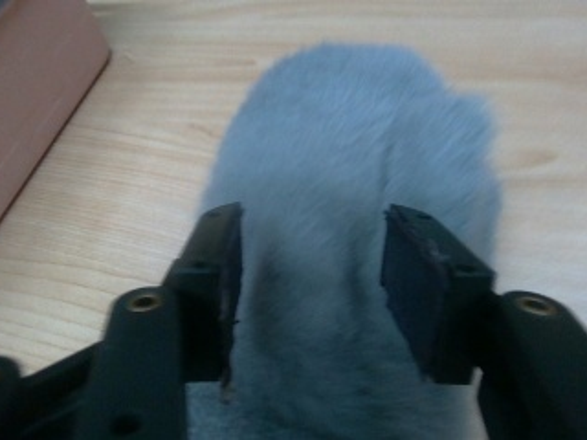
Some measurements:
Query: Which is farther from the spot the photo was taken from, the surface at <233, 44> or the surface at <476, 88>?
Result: the surface at <233, 44>
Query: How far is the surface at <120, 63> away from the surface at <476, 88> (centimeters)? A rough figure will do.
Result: around 23cm
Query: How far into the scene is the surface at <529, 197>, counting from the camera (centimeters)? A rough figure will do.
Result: around 18cm
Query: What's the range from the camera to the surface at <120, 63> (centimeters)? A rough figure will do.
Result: around 28cm
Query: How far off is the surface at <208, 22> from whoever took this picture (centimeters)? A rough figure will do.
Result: around 29cm
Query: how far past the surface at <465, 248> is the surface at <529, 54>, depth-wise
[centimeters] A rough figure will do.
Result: around 15cm
